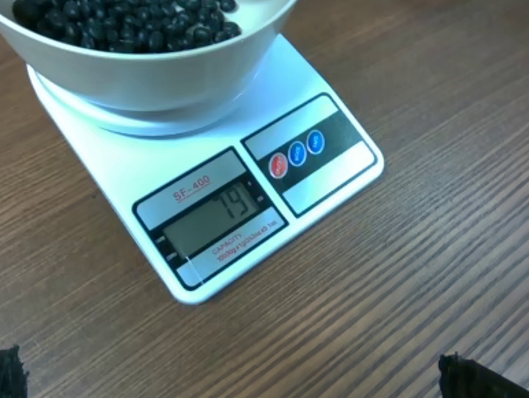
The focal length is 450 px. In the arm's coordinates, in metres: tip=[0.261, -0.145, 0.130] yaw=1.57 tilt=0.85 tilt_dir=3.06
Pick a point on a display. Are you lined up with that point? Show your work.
Display: pixel (206, 224)
Where the gripper would land if lowered straight down: (213, 393)
Gap right in the image ≈ -0.007 m
Gap up in the image ≈ 0.085 m
Image right, in the arm's axes = (cos(yaw), sin(yaw)) = (cos(1.57), sin(1.57)) = (0.001, 1.000)
Image up, in the arm's axes = (-sin(yaw), cos(yaw)) = (-1.000, 0.001)
Move = gap right × image right + gap up × image up = -0.007 × (0.001, 1.000) + 0.085 × (-1.000, 0.001) = (-0.085, -0.007) m
Goal = tip + move = (0.261, -0.145) + (-0.085, -0.007) = (0.176, -0.152) m
Length of the move = √((-0.085)² + (-0.007)²) = 0.085 m
Lined up (within 0.02 m)? 0.085 ≥ 0.02, so no
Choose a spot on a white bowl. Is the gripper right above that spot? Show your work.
White bowl: pixel (166, 81)
Where the gripper would land if lowered straight down: (213, 393)
Gap right in the image ≈ -0.027 m
Gap up in the image ≈ 0.121 m
Image right, in the arm's axes = (cos(yaw), sin(yaw)) = (cos(1.57), sin(1.57)) = (0.001, 1.000)
Image up, in the arm's axes = (-sin(yaw), cos(yaw)) = (-1.000, 0.001)
Move = gap right × image right + gap up × image up = -0.027 × (0.001, 1.000) + 0.121 × (-1.000, 0.001) = (-0.121, -0.027) m
Goal = tip + move = (0.261, -0.145) + (-0.121, -0.027) = (0.140, -0.172) m
Length of the move = √((-0.121)² + (-0.027)²) = 0.124 m
Lined up (within 0.02 m)? 0.124 ≥ 0.02, so no
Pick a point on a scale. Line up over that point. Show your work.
Scale: pixel (218, 191)
Where the gripper would land if lowered straight down: (213, 393)
Gap right in the image ≈ -0.001 m
Gap up in the image ≈ 0.104 m
Image right, in the arm's axes = (cos(yaw), sin(yaw)) = (cos(1.57), sin(1.57)) = (0.001, 1.000)
Image up, in the arm's axes = (-sin(yaw), cos(yaw)) = (-1.000, 0.001)
Move = gap right × image right + gap up × image up = -0.001 × (0.001, 1.000) + 0.104 × (-1.000, 0.001) = (-0.104, -0.001) m
Goal = tip + move = (0.261, -0.145) + (-0.104, -0.001) = (0.157, -0.146) m
Length of the move = √((-0.104)² + (-0.001)²) = 0.104 m
Lined up already (within 0.02 m)? 0.104 ≥ 0.02, so no
